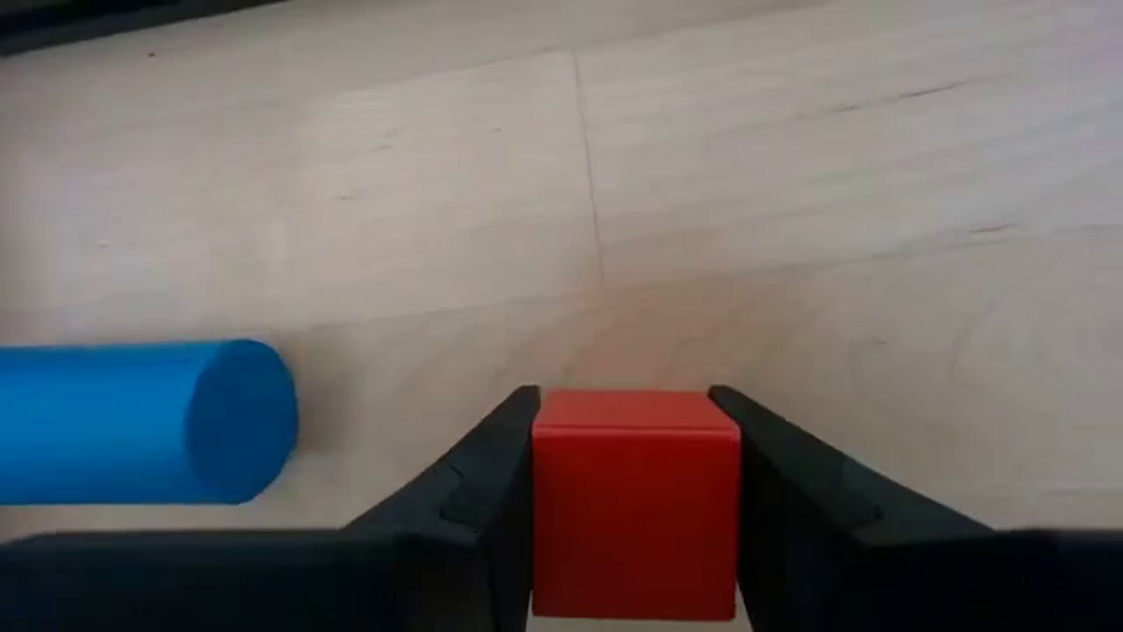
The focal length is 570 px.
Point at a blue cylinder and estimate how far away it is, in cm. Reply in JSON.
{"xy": [143, 422], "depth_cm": 8.1}
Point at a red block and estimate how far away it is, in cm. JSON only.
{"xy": [634, 501], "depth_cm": 7.4}
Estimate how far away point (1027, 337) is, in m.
0.091
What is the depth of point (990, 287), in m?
0.091
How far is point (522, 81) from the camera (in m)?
0.096
